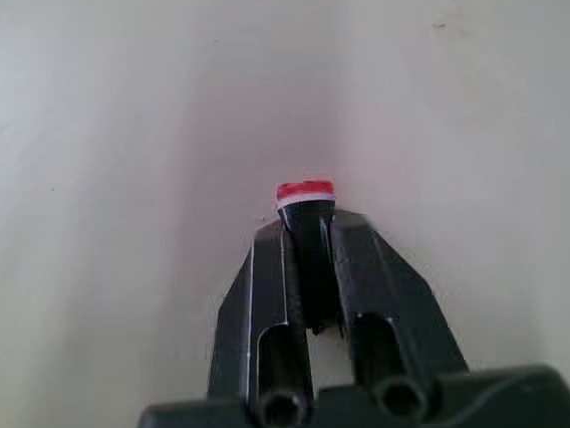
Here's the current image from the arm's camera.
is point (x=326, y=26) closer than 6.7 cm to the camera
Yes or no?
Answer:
no
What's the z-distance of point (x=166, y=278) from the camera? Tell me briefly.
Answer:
Looks like 10.3 cm.
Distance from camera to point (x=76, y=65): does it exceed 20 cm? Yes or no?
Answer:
no
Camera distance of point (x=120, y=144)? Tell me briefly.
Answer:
The camera is 11.4 cm from point (x=120, y=144).
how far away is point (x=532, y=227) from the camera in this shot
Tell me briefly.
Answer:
About 10.9 cm from the camera.
